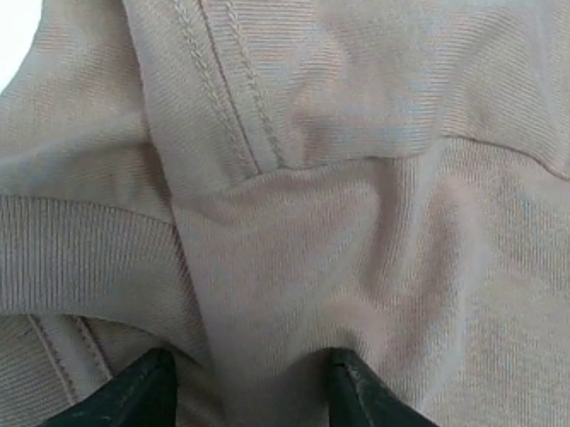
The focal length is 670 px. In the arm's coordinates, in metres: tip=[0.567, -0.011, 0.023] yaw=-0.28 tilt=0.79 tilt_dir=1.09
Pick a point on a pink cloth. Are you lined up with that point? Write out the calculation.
Pink cloth: pixel (531, 183)
Going straight down, the gripper lands at: (249, 363)
Offset right in the image: about 0.069 m
Offset up in the image: about 0.040 m
Image right, in the arm's axes = (cos(yaw), sin(yaw)) = (cos(-0.28), sin(-0.28)) = (0.961, -0.276)
Image up, in the arm's axes = (-sin(yaw), cos(yaw)) = (0.276, 0.961)
Move = offset right * image right + offset up * image up = 0.069 * (0.961, -0.276) + 0.040 * (0.276, 0.961) = (0.077, 0.019) m
New position = tip + move = (0.567, -0.011) + (0.077, 0.019) = (0.644, 0.008) m
Length of the move = sqrt(0.077^2 + 0.019^2) = 0.079 m
Lined up (within 0.02 m)? 0.079 >= 0.02, so no
